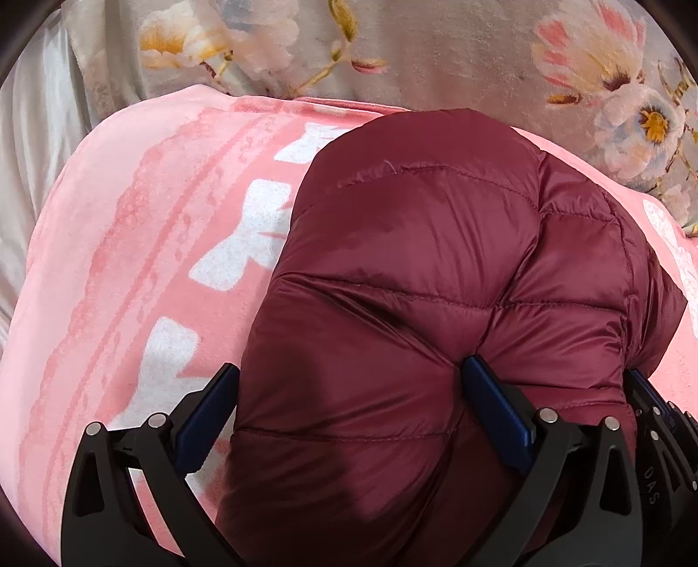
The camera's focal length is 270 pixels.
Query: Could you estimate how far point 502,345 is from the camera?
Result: 3.8 in
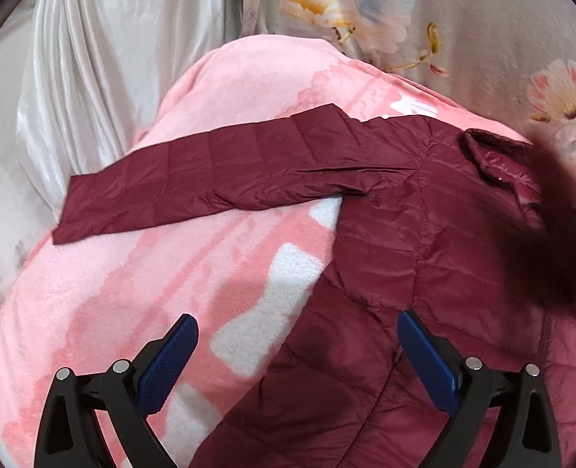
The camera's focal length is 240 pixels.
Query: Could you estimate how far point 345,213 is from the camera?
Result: 9.0 in
